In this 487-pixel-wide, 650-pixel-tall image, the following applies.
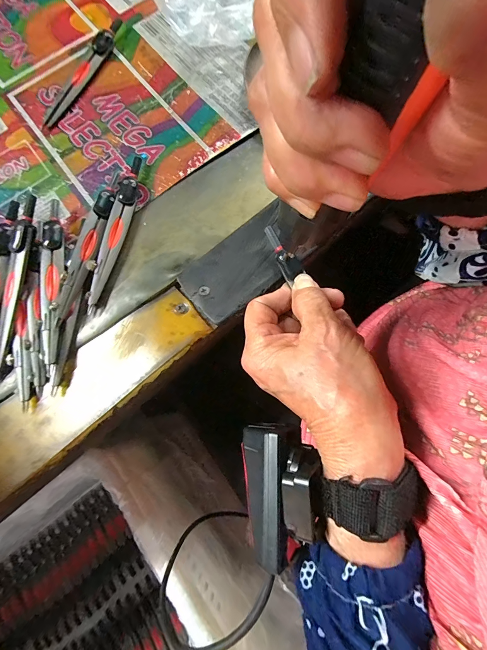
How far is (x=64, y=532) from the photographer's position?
1.494 feet

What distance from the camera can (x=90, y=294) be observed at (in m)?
0.218

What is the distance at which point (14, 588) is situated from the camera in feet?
1.436

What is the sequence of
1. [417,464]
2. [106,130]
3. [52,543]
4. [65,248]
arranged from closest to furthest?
[417,464] → [65,248] → [106,130] → [52,543]

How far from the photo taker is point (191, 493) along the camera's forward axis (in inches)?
15.39

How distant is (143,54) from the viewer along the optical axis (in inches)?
11.16

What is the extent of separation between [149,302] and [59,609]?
1.644 feet

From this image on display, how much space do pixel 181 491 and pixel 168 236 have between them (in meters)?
0.317

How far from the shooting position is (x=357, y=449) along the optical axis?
143mm

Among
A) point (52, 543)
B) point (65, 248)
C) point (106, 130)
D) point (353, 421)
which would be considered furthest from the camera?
point (52, 543)

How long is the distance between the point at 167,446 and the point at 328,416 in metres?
0.324

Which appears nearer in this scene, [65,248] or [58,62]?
[65,248]

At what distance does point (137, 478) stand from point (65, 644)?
0.305m

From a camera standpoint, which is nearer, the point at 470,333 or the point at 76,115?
the point at 470,333

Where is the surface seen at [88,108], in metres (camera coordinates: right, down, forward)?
(-0.140, -0.197, 0.272)

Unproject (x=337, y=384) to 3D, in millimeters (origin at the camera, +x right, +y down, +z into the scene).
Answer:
(46, 29, 150)

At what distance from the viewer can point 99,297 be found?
0.724 feet

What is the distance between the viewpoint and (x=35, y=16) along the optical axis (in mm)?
298

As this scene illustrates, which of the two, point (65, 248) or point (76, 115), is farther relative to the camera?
point (76, 115)

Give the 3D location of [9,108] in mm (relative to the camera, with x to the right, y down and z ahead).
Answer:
(-213, -198, 275)

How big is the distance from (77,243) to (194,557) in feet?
1.301

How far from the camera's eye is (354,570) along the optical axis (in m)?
0.138

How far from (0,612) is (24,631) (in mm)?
44
